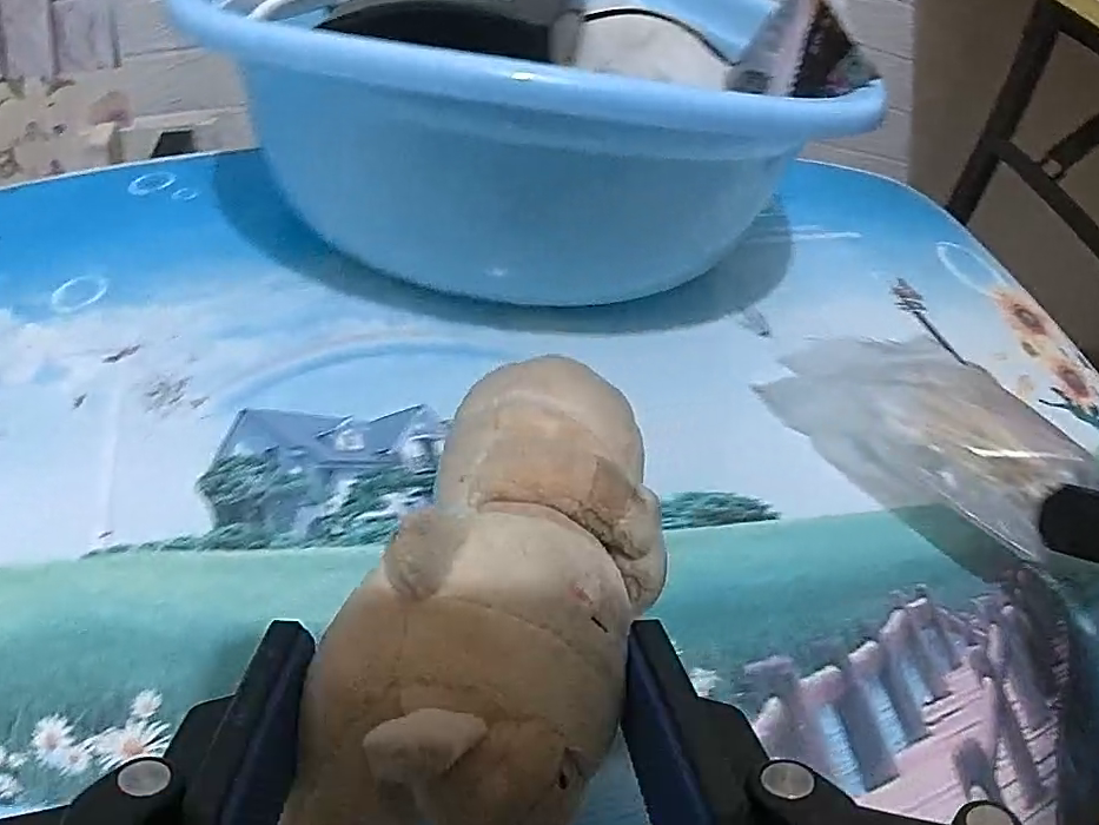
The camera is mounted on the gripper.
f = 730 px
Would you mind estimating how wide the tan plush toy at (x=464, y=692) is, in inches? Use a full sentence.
The tan plush toy at (x=464, y=692) has a width of 1.6 in.
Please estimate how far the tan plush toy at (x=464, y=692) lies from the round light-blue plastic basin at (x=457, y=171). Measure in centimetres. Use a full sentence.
From the tan plush toy at (x=464, y=692) to the round light-blue plastic basin at (x=457, y=171) it is 13.7 cm.
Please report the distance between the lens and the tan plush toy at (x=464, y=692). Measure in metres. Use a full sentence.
The distance from the camera to the tan plush toy at (x=464, y=692) is 0.086 m.
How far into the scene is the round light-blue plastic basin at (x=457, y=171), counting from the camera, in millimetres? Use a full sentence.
Looking through the camera, the round light-blue plastic basin at (x=457, y=171) is about 178 mm away.
